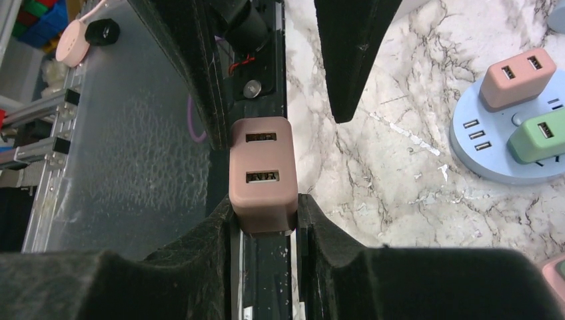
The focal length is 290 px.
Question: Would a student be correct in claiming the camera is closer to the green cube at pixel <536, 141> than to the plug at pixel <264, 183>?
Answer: No

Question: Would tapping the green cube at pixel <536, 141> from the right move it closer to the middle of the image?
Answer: Yes

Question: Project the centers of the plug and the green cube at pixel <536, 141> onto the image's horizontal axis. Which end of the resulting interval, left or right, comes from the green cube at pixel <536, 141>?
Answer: Right

